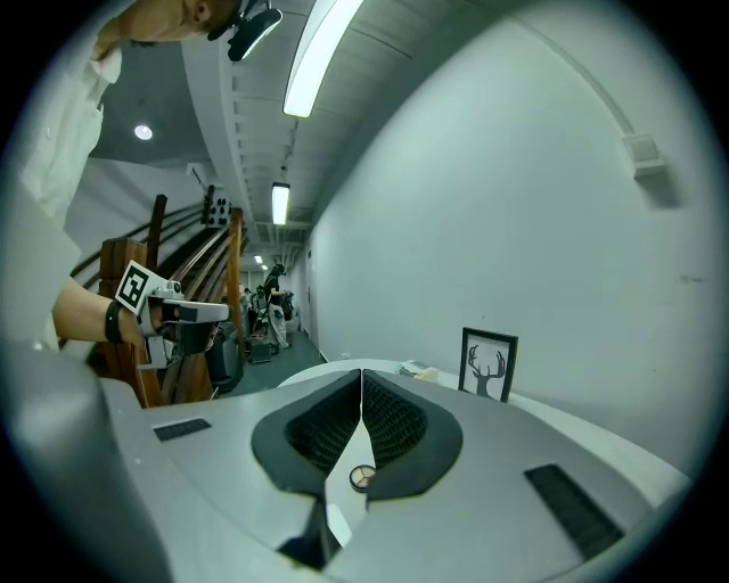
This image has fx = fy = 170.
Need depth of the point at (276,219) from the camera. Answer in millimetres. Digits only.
2550
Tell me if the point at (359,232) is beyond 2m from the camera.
No.
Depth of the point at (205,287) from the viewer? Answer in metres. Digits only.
1.275
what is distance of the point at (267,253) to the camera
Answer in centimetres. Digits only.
382.9
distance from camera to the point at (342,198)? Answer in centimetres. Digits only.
167.5
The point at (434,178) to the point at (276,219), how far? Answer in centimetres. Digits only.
267.4
